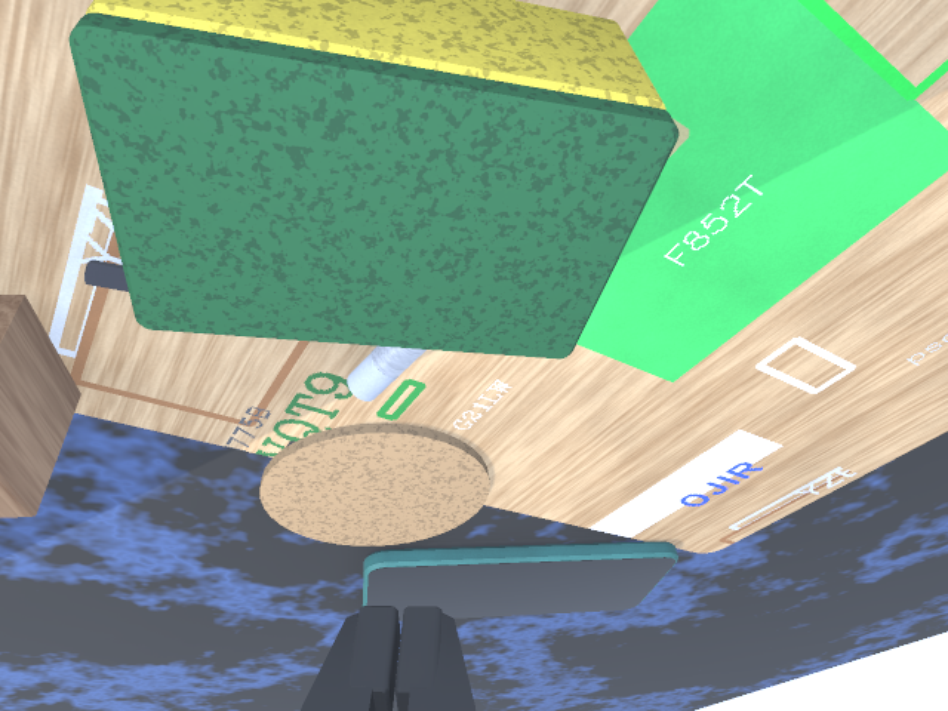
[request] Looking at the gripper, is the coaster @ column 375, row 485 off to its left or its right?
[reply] left
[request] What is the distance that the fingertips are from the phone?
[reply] around 21.2 centimetres
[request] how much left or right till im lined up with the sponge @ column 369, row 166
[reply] 0.4 centimetres to the left
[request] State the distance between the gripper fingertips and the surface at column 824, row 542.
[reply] around 30.3 centimetres
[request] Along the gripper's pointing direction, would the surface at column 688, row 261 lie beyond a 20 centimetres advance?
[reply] no
